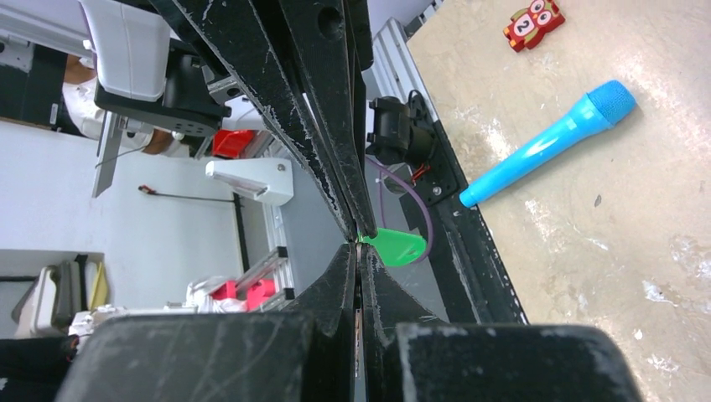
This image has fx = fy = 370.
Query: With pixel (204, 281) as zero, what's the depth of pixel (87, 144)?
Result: Roughly 1462 millimeters farther from the camera.
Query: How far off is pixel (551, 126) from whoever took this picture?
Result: I'd estimate 443 millimeters.
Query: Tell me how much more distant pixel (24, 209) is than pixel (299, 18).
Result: It's 1983 millimeters deeper.
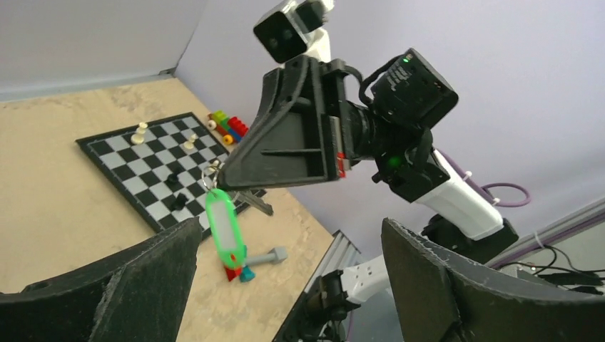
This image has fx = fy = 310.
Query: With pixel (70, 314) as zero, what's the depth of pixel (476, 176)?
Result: Roughly 667 millimeters farther from the camera.
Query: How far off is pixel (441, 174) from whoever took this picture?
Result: I'd estimate 346 millimeters.
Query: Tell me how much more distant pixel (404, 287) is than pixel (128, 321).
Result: It's 27 millimeters deeper.
